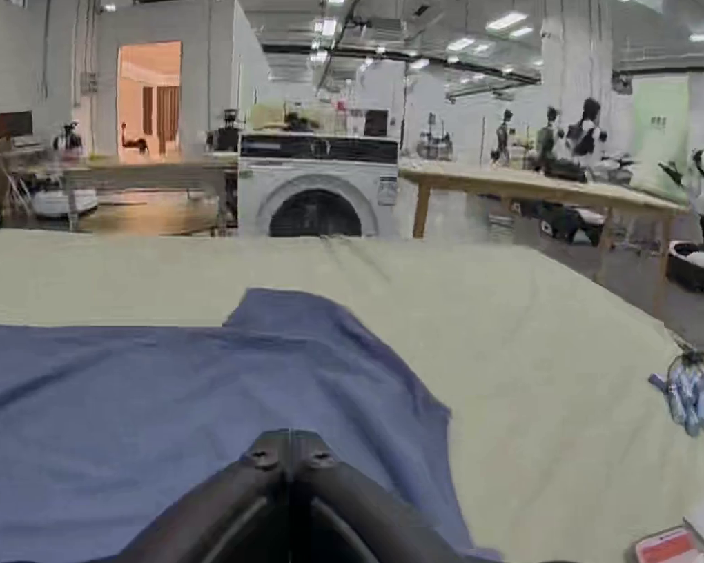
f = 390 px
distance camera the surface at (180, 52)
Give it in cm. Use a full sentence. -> The depth of the surface at (180, 52) is 513.2 cm.
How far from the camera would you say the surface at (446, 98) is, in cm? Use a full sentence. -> The range from the camera to the surface at (446, 98) is 763.3 cm.
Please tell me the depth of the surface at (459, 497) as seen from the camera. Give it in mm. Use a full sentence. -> The surface at (459, 497) is at a depth of 303 mm.
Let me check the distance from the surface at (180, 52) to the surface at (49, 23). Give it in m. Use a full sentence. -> The surface at (180, 52) and the surface at (49, 23) are 2.256 m apart.
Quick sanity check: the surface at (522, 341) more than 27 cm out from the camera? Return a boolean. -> True
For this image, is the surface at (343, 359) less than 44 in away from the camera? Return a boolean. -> True
